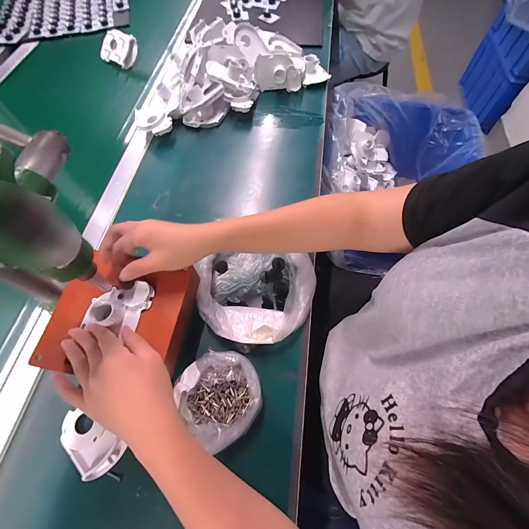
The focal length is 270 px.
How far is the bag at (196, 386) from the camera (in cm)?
33.1
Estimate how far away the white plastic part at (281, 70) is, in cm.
58.8
